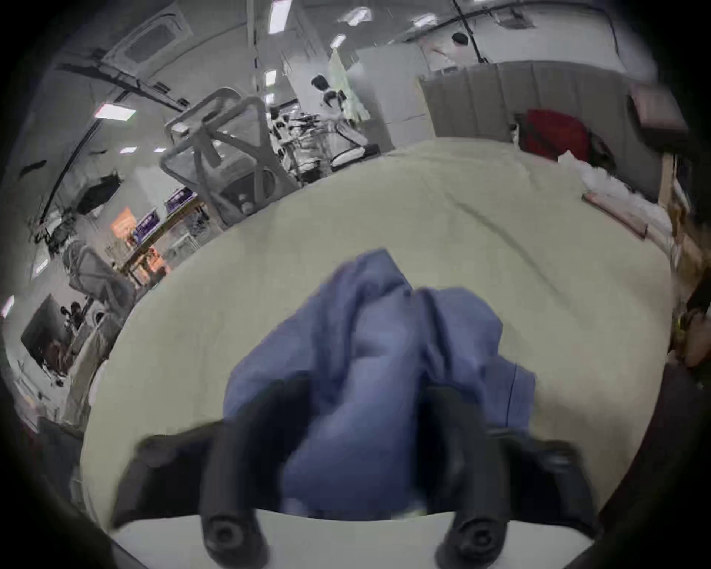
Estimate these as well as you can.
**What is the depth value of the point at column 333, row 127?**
233.1 cm.

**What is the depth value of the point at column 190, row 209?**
127.6 cm.

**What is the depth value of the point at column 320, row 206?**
56.3 cm.

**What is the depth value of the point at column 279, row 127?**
264.7 cm.

